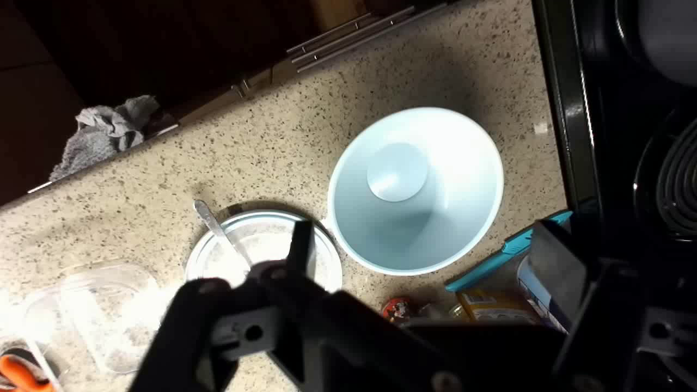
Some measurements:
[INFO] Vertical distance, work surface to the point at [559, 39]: 2.4 cm.
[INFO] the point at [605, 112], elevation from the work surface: 4.1 cm.
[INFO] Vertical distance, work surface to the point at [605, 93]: 4.1 cm.
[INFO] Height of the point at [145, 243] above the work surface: 0.0 cm.
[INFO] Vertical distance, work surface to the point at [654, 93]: 4.8 cm.
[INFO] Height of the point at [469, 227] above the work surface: 6.5 cm.
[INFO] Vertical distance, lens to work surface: 43.5 cm.
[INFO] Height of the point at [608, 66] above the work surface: 4.3 cm.
